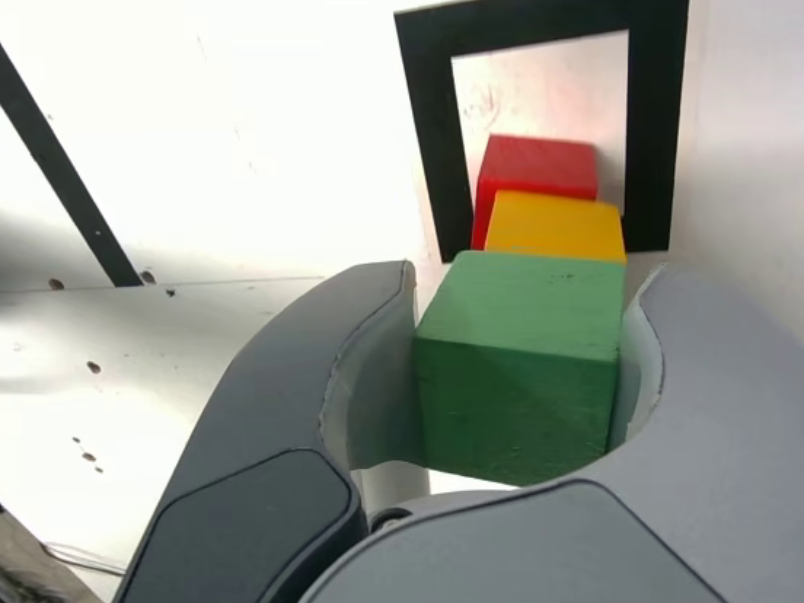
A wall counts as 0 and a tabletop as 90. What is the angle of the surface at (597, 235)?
about 5°
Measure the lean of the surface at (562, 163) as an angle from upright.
about 1°
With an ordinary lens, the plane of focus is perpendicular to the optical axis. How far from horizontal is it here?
about 39°
